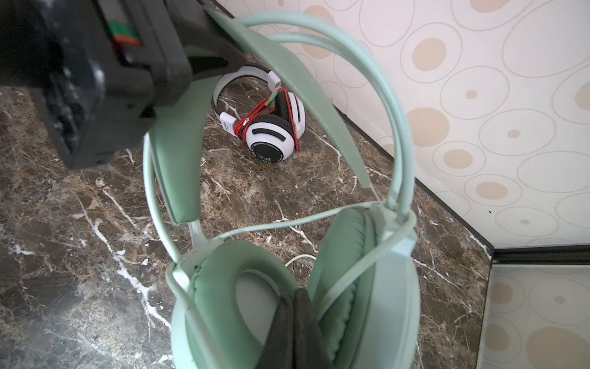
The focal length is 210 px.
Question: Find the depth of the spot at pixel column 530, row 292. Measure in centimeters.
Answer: 51.3

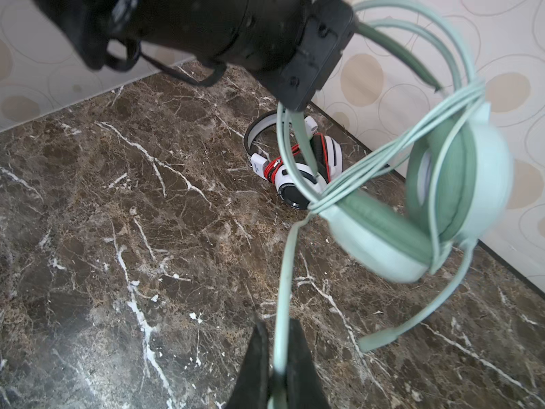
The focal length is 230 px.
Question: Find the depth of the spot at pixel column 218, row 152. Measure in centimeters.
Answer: 49.0

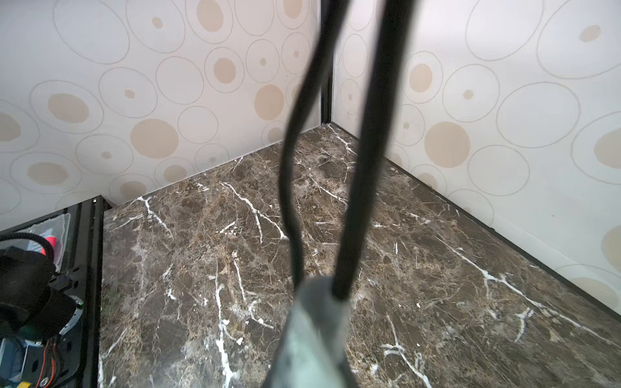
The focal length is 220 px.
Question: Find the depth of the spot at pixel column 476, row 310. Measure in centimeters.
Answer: 36.0

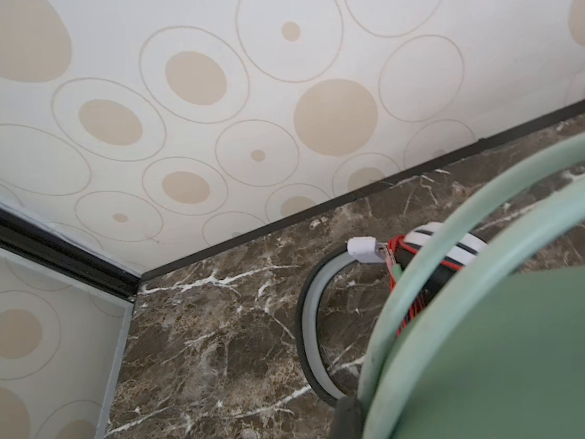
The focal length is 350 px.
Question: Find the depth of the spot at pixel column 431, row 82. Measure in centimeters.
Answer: 38.8

